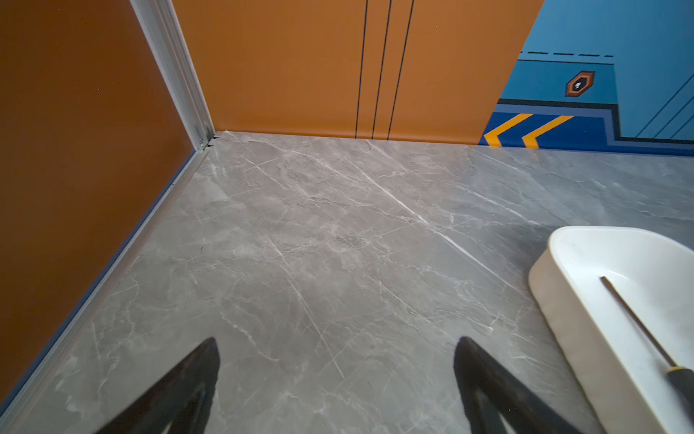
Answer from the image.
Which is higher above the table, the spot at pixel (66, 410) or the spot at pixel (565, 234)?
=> The spot at pixel (565, 234)
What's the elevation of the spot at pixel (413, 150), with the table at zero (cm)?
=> Roughly 0 centimeters
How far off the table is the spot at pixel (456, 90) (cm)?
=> Roughly 9 centimeters
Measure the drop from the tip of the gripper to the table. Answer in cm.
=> Roughly 17 centimeters
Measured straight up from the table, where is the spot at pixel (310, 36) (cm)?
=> Roughly 16 centimeters
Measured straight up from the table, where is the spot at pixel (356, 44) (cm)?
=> Roughly 15 centimeters
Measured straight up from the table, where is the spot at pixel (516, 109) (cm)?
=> Roughly 6 centimeters
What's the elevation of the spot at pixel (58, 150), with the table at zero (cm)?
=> Roughly 10 centimeters
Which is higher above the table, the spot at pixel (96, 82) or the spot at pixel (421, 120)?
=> The spot at pixel (96, 82)
